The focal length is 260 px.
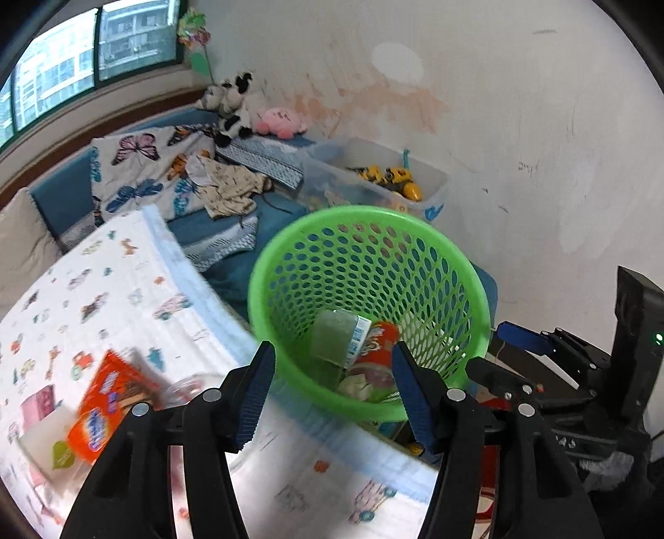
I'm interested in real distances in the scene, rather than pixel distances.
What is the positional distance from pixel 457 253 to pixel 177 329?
1.151ft

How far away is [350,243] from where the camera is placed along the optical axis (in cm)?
37.4

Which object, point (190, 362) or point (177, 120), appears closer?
point (190, 362)

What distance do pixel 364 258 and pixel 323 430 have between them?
269 mm

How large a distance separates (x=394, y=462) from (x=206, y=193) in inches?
39.03

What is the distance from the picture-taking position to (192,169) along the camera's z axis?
840 mm

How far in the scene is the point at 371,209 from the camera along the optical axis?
34.1 centimetres

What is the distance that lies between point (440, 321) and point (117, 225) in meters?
0.58

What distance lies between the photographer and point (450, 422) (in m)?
0.07

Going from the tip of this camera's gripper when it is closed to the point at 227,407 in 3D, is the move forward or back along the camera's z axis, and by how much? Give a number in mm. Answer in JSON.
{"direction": "back", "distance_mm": 61}

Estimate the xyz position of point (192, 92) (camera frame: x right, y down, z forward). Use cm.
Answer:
(-79.8, -109.0, 99.8)

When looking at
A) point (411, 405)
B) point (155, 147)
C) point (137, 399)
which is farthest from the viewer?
point (155, 147)

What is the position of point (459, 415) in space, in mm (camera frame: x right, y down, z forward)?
(39, 41, 64)

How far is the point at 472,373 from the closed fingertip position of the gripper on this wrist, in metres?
0.10

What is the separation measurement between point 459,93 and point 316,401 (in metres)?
0.86

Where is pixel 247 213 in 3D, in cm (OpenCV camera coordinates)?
(-29.9, -24.7, 86.3)

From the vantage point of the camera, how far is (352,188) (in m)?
0.68

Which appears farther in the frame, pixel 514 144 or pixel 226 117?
pixel 226 117

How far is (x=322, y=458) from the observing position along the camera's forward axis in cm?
17.8

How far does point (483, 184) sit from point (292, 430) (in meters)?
0.84

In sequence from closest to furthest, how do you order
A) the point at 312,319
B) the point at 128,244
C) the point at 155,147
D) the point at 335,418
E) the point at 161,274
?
the point at 335,418
the point at 161,274
the point at 128,244
the point at 312,319
the point at 155,147

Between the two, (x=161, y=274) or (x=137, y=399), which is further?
(x=161, y=274)

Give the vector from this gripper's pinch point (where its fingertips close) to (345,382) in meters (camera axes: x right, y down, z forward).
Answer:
(0.024, 0.124, 0.254)

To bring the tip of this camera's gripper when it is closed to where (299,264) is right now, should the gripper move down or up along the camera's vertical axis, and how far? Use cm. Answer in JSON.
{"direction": "up", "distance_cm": 5.9}

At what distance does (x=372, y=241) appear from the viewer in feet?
1.23

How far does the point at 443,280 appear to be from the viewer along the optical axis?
12.99 inches

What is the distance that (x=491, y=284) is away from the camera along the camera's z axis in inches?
30.92
